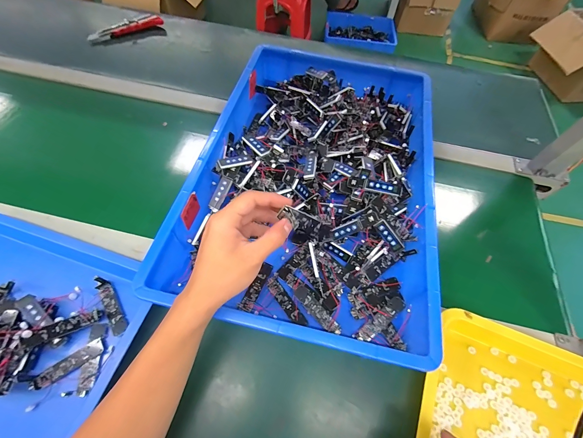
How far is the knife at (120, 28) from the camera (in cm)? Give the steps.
Edges: (87, 37), (163, 19)
Actual size across the line of sight: about 19.9 cm
Size in pixels = sqrt((163 - 87)^2 + (37 - 19)^2) = 78 px
Focal length: about 280 px
Depth = focal length * actual size / size in pixels = 280 * 19.9 / 78 = 71.4 cm
